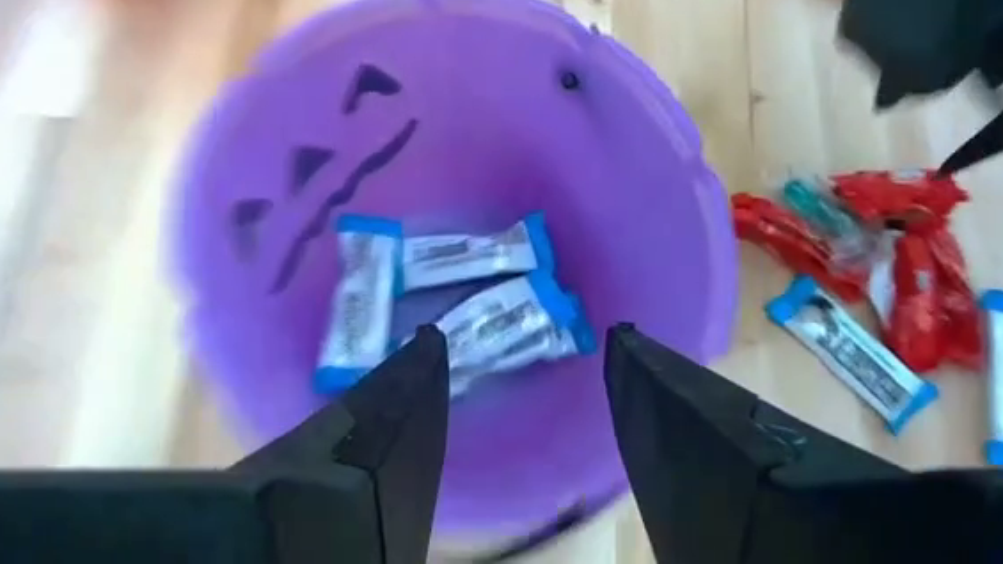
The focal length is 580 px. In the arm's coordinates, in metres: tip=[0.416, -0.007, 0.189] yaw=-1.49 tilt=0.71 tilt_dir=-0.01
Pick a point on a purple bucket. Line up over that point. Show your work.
Purple bucket: pixel (439, 103)
Going straight down, the gripper lands at: (471, 419)
Gap right in the picture: about -0.018 m
Gap up in the picture: about 0.131 m
Picture right, in the arm's axes = (cos(yaw), sin(yaw)) = (cos(-1.49), sin(-1.49)) = (0.081, -0.997)
Picture up, in the arm's axes = (-sin(yaw), cos(yaw)) = (0.997, 0.081)
Move = gap right * picture right + gap up * picture up = -0.018 * (0.081, -0.997) + 0.131 * (0.997, 0.081) = (0.129, 0.029) m
Target = tip + move = (0.416, -0.007) + (0.129, 0.029) = (0.545, 0.022) m
Length of the move = sqrt(0.129^2 + 0.029^2) = 0.132 m
Lined up already (within 0.02 m)? 0.132 >= 0.02, so no
